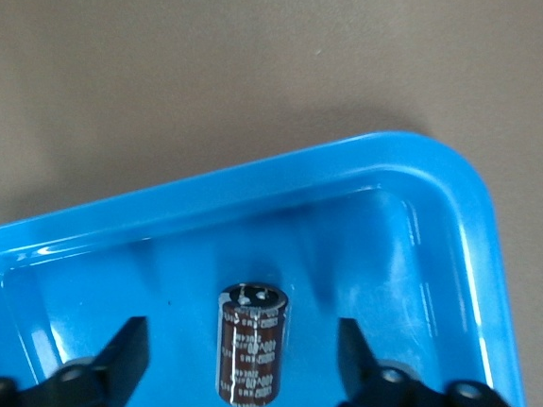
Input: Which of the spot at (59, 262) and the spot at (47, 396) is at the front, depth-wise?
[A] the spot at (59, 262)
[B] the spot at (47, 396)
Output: B
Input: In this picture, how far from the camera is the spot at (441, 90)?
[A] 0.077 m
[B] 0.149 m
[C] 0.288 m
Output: B
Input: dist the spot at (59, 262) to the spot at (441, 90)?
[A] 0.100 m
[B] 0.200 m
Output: B
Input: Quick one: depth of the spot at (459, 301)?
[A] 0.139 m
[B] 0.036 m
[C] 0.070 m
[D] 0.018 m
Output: A
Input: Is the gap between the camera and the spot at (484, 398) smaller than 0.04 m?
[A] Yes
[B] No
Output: B
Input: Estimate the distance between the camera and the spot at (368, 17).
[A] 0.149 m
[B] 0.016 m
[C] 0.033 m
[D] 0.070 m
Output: A
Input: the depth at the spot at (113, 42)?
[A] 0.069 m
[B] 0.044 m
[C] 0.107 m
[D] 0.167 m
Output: D
